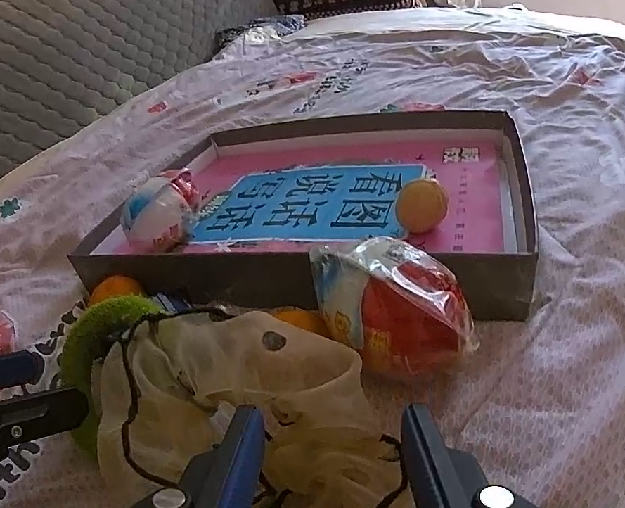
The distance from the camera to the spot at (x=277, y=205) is 32.7 centimetres.
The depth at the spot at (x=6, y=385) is 19.1 centimetres.
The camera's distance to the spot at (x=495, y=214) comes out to 25.4 centimetres.
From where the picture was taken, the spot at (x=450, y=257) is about 18.4 centimetres away.
